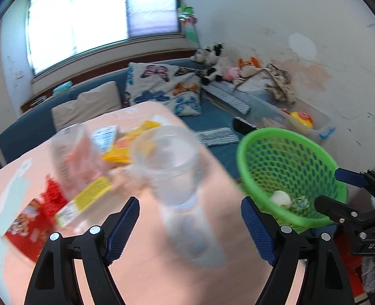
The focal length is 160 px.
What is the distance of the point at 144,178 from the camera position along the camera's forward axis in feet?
0.592

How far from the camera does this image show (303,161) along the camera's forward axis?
338mm

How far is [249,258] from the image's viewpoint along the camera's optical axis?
0.157 meters

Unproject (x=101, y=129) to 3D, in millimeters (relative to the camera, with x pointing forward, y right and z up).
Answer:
(340, -212, 59)

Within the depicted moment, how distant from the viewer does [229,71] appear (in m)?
1.048

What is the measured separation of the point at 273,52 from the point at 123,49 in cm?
157.2

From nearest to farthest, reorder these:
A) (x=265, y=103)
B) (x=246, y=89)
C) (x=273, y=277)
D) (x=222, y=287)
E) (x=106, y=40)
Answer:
(x=273, y=277) → (x=222, y=287) → (x=265, y=103) → (x=246, y=89) → (x=106, y=40)

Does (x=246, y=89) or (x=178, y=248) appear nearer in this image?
(x=178, y=248)

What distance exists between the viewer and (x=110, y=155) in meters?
0.253

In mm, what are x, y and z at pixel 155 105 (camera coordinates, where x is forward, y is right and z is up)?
(511, -111, 161)

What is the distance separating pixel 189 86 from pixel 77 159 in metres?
1.098

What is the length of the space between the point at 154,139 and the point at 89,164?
0.125 meters

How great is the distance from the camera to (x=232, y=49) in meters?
1.065

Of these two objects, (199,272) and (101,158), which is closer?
(199,272)

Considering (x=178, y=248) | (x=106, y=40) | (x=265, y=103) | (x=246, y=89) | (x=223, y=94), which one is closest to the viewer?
(x=178, y=248)

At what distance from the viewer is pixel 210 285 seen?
0.134 metres

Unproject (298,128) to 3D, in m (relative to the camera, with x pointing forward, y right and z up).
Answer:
(0.537, 0.476, 0.109)

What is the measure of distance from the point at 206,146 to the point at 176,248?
0.658 metres

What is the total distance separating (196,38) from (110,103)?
109.0cm

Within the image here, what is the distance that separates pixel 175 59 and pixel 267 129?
49.70 inches

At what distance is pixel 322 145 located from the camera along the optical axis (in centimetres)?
66.1

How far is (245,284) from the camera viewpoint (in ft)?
0.424

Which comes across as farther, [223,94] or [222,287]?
[223,94]
